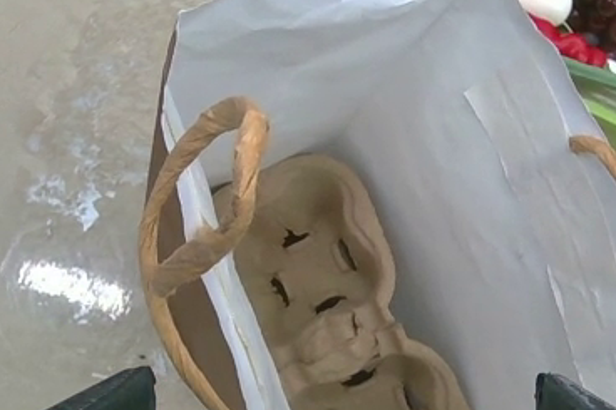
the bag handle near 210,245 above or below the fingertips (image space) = above
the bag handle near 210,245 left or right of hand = left
